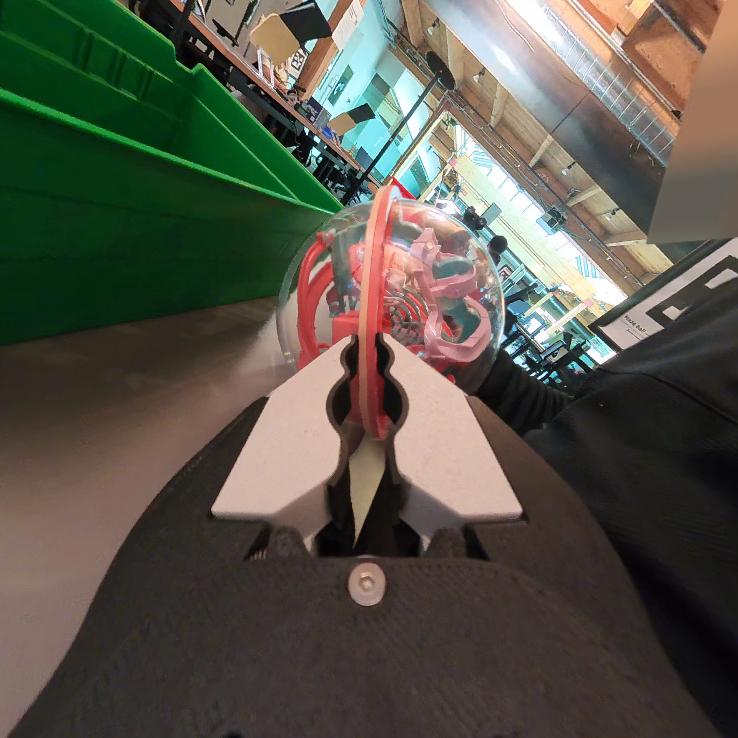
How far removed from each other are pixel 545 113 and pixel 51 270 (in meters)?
4.82

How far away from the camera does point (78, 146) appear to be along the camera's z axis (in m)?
0.09

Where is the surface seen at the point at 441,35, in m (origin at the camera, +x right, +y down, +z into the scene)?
(1.164, -5.335, 4.948)

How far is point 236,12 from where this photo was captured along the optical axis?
9.312 feet

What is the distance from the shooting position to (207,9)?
257.3cm

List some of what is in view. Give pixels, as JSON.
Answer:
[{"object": "maze ball", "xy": [389, 288]}]

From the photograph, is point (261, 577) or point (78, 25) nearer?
point (261, 577)

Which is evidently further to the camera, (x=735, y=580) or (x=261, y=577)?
(x=735, y=580)

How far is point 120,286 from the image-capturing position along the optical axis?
0.474ft

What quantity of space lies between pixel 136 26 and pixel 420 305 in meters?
0.32

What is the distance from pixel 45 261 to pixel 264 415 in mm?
99

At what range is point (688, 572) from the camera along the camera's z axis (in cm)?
16.6

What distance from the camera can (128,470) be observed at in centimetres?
12.8

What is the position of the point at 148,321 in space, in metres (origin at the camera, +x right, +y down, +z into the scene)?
(-0.131, -0.028, 0.184)

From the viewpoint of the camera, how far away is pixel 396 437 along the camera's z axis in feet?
0.26

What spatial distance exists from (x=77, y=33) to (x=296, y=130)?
3016 millimetres

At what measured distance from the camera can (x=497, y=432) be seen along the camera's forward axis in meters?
0.08

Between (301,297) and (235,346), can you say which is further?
(235,346)
